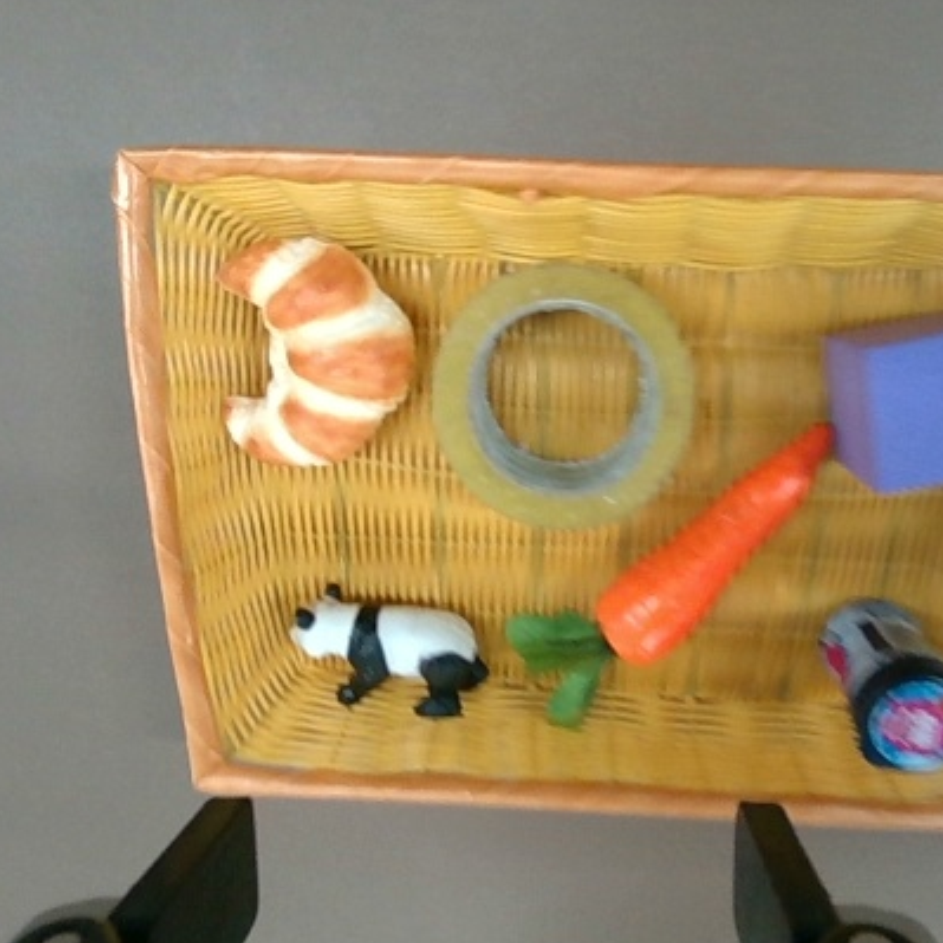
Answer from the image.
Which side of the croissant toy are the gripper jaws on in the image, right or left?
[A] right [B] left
A
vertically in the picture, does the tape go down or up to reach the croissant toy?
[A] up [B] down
A
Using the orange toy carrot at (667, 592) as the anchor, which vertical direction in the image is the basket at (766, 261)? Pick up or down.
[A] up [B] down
A
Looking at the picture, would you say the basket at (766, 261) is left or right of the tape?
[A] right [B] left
A
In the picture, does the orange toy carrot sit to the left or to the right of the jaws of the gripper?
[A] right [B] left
A
